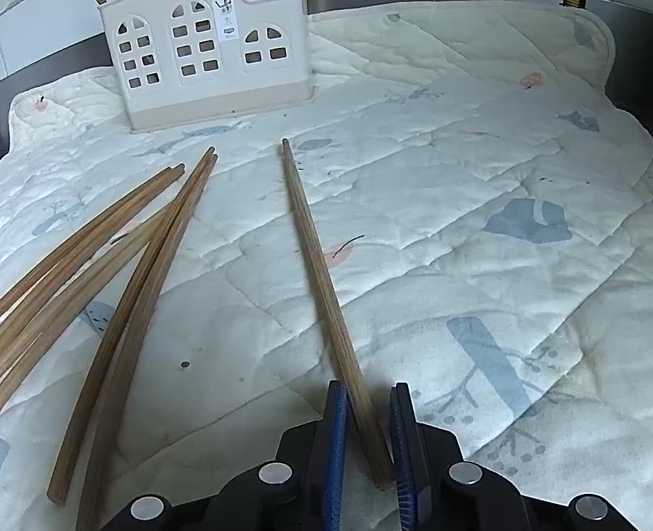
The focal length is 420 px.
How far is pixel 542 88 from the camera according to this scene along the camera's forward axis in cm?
35.0

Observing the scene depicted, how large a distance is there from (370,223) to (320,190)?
4.6 cm

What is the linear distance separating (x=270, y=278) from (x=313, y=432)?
9.5 centimetres

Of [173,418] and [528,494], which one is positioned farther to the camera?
[173,418]

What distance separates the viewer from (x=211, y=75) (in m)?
0.341

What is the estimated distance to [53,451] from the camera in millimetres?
121

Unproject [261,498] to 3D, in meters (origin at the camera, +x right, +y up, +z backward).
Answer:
(-0.012, -0.041, -0.065)

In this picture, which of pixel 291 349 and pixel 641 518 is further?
pixel 291 349

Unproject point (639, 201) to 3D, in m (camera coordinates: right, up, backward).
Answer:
(0.178, 0.040, -0.187)

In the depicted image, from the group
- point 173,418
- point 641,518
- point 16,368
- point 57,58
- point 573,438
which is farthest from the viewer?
point 57,58

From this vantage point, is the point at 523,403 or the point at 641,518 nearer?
the point at 641,518

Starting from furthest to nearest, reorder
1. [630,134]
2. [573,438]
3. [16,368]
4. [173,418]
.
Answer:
[630,134], [16,368], [173,418], [573,438]

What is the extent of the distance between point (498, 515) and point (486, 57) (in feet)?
1.369

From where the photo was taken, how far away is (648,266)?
152 mm

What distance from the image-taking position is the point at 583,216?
18.3cm

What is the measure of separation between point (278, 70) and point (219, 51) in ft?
0.187

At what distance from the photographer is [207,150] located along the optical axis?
302 millimetres

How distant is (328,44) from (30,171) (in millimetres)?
350

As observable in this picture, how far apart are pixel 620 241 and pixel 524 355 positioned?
0.093 metres

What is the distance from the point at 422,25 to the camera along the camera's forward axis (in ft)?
1.156

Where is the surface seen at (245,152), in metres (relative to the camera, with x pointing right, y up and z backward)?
(-0.060, 0.082, -0.291)

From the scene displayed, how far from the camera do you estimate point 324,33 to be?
1.235 ft

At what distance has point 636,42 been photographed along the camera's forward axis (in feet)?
1.013
